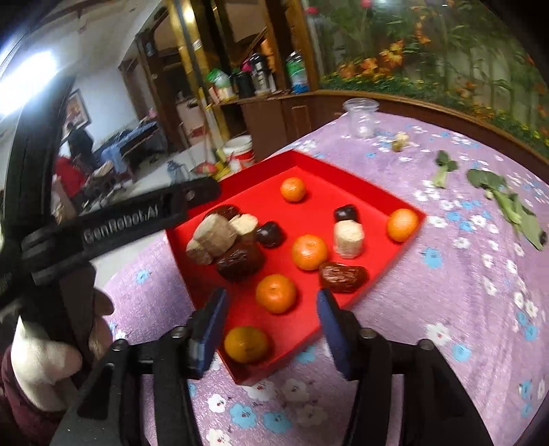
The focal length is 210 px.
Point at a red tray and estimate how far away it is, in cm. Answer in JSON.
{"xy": [254, 189], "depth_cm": 31.5}
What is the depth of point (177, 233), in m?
0.273
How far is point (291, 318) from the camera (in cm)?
17.0
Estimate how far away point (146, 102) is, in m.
3.133
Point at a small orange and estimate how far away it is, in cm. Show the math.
Location: (309, 249)
Edge pixels: (296, 265), (321, 239)
Apparent size = √((321 - 296)² + (265 - 239)²) = 36 px
Real size ≈ 3.3 cm
Depth = focal length × real size / apparent size = 210 × 3.3 / 36 = 19.2 cm
